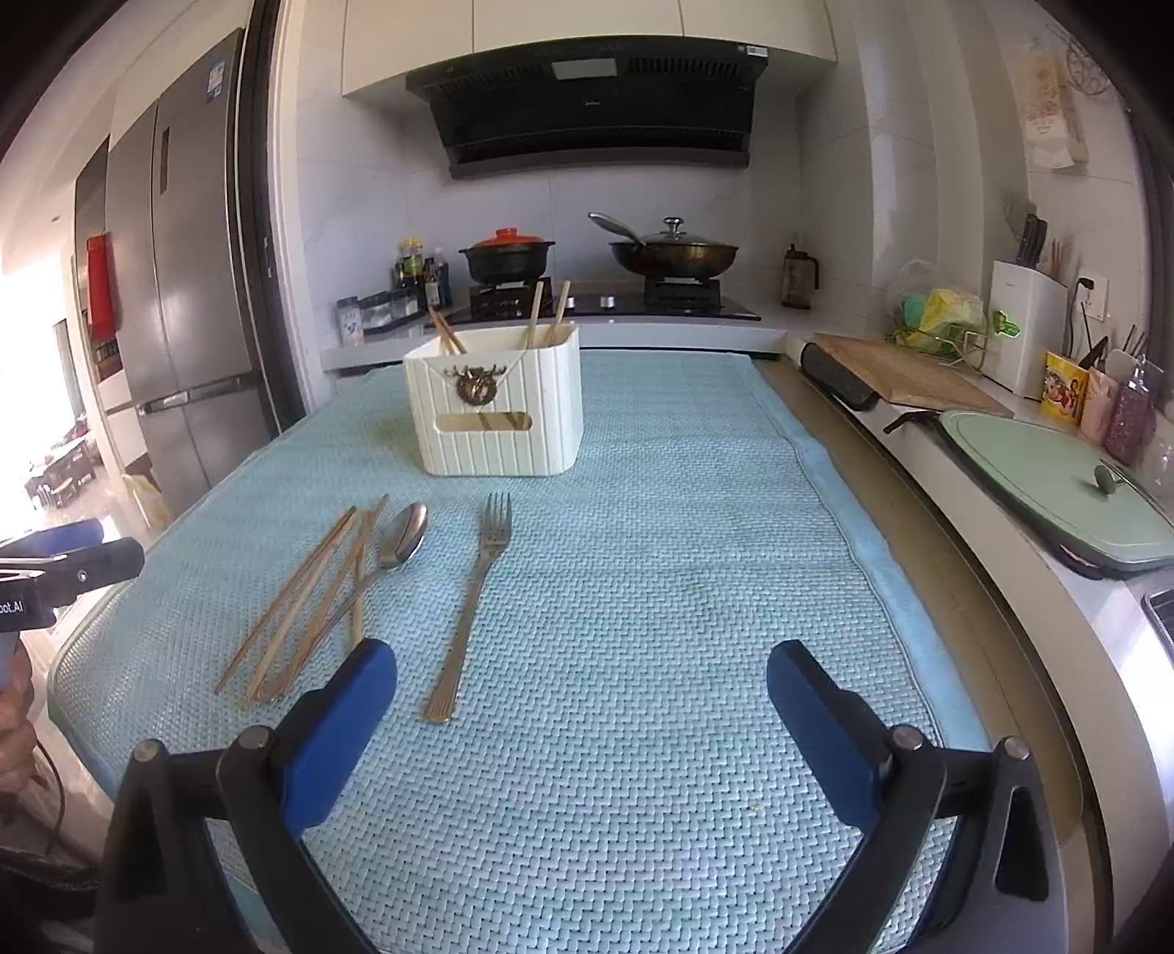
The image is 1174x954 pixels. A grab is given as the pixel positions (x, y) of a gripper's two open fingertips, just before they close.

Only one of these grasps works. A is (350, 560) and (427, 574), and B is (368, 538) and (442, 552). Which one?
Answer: B

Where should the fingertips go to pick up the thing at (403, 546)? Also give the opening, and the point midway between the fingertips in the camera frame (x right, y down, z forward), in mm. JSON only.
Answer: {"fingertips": [[376, 541], [436, 545]], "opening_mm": 56, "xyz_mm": [-139, 28, 339]}

